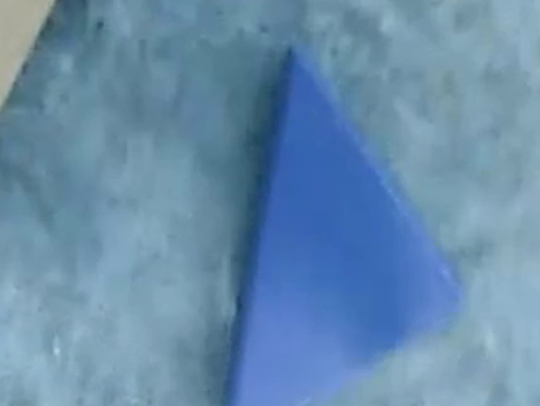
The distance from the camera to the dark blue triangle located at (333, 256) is 140 millimetres.
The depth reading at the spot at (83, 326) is 145 millimetres.
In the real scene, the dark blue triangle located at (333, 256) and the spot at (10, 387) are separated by 61 millimetres, point to point.
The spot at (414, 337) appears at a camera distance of 147 millimetres.
